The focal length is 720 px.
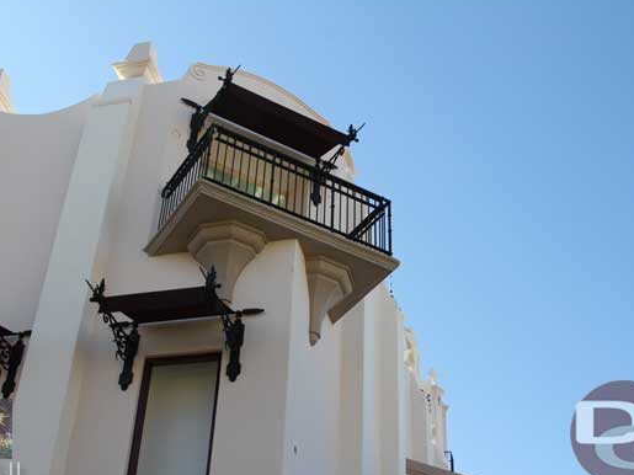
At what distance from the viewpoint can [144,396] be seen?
9.06 metres

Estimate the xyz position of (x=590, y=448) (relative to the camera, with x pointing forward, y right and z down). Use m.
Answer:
(12.68, 4.84, 3.74)

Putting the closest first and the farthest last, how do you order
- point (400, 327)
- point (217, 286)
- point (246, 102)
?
point (217, 286), point (246, 102), point (400, 327)

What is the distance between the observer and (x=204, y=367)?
925 centimetres

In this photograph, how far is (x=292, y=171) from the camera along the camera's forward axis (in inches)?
404

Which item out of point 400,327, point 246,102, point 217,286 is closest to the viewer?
point 217,286

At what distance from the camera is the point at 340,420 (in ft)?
35.3

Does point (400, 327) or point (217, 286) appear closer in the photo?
point (217, 286)

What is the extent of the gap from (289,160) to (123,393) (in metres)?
3.90

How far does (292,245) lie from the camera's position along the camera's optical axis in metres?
9.73

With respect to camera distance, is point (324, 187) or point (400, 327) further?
point (400, 327)

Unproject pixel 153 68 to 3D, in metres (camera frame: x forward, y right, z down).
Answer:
(12.32, -2.82, -2.92)

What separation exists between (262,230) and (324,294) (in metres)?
1.31

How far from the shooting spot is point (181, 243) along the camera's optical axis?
9.80 metres

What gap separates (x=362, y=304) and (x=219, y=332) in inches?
134

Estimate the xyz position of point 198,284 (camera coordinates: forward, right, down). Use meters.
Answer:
(9.65, -1.59, 0.64)

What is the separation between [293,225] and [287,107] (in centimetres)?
325

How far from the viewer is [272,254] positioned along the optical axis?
9711mm

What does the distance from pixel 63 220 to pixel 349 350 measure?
479 cm

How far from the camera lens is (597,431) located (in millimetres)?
12812

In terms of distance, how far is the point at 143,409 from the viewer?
9.00 m

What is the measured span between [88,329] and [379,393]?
211 inches

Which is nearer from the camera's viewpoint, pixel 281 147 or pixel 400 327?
pixel 281 147
